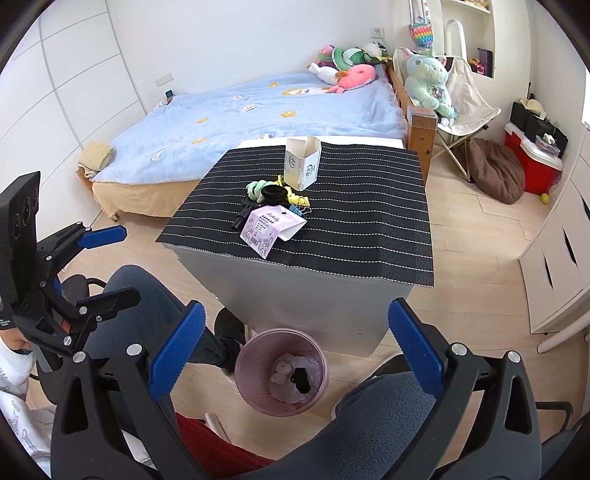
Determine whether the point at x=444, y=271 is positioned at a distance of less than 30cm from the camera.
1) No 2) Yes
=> 1
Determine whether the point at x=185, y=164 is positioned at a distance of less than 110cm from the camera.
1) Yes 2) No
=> 1
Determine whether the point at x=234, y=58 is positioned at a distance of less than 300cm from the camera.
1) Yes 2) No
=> 1
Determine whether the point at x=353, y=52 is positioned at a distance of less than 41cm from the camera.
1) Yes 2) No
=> 2
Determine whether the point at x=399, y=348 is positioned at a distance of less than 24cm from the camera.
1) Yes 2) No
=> 2
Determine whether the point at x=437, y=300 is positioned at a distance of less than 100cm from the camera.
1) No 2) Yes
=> 2
